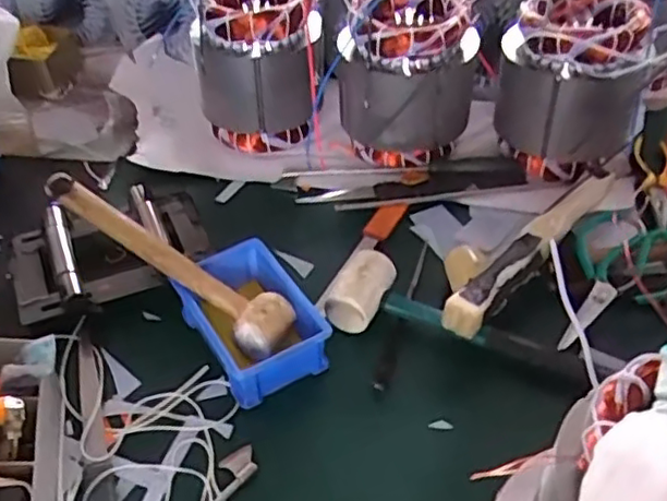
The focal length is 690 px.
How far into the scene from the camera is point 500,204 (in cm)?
78.9

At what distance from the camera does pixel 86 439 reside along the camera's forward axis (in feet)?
1.909

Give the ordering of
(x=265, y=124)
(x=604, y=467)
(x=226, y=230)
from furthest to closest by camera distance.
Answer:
(x=265, y=124) > (x=226, y=230) > (x=604, y=467)

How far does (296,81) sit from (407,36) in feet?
0.498

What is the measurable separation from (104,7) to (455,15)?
543 mm

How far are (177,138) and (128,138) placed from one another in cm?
6.1

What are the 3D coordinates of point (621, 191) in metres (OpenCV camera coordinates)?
(0.324, -0.066, 0.795)

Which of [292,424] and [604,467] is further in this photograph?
[292,424]

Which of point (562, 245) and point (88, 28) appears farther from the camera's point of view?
point (88, 28)

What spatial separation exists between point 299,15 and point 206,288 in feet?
1.092

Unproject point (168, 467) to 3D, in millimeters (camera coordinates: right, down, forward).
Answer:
(-135, 177, 559)

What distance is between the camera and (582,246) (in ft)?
2.284

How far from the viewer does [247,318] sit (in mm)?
609

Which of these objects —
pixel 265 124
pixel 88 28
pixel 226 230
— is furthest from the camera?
pixel 88 28

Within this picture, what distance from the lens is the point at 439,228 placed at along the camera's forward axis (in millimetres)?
764

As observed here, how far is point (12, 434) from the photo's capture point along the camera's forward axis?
0.513 metres

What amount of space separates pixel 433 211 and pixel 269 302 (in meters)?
0.246

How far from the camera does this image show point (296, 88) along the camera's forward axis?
32.43 inches

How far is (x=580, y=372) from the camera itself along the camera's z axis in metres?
0.617

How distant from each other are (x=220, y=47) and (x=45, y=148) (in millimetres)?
253

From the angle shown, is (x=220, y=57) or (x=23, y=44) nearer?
(x=220, y=57)

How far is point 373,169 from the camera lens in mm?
830

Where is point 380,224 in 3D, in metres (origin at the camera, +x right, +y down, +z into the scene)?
(0.051, -0.028, 0.759)
